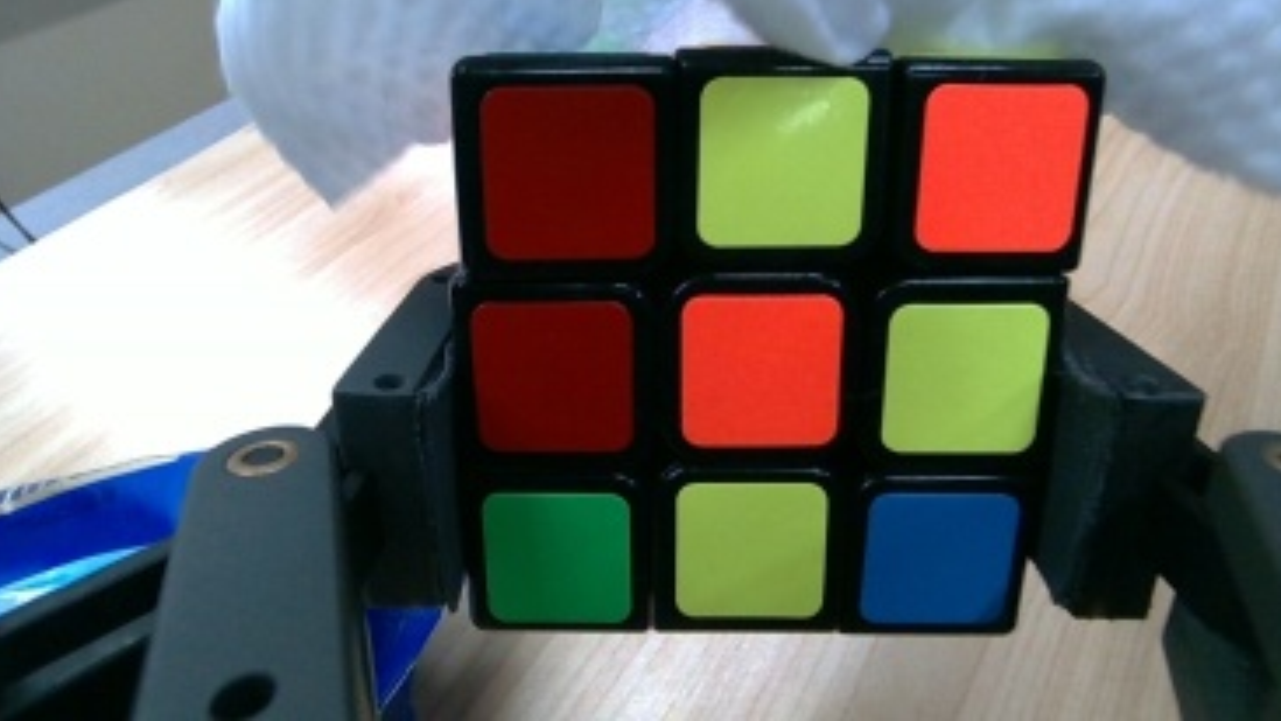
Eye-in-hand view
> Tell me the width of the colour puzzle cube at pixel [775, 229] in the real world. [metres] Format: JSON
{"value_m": 0.060}
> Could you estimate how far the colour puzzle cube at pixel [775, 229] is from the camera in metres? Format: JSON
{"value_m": 0.073}
